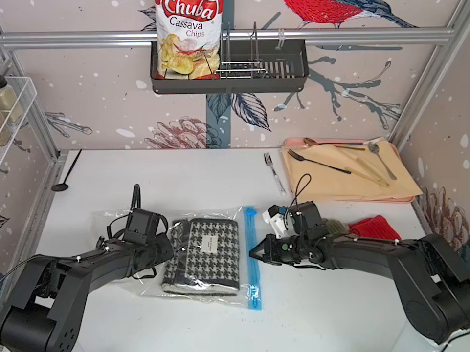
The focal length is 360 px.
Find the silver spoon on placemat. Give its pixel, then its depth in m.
(373, 147), 1.229 m
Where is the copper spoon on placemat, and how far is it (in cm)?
(308, 142), 124.1 cm
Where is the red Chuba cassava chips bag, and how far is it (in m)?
(188, 5), 0.797 m
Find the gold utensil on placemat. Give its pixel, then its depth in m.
(376, 177), 1.152 m
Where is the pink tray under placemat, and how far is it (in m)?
(288, 144), 1.254 m
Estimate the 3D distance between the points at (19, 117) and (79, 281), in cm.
57.7
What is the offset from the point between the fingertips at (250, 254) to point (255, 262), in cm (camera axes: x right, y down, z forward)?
1.1, 1.9, -1.3
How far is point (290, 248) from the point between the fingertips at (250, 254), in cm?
14.3
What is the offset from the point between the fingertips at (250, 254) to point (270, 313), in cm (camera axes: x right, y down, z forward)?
4.1, 13.1, -6.6
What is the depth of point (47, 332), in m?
0.459
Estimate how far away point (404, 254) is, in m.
0.516
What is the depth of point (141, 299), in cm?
88.2
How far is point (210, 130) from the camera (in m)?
1.240
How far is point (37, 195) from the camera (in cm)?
118.4
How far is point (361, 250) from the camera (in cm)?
61.3
